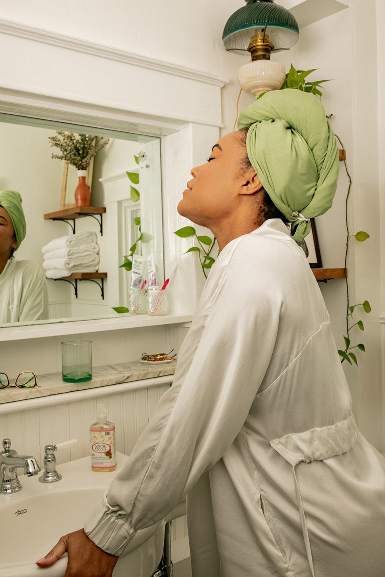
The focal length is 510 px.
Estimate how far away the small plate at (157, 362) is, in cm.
159.6
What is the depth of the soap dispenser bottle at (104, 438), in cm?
133.7
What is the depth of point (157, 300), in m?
1.624
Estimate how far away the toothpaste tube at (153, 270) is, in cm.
165.1
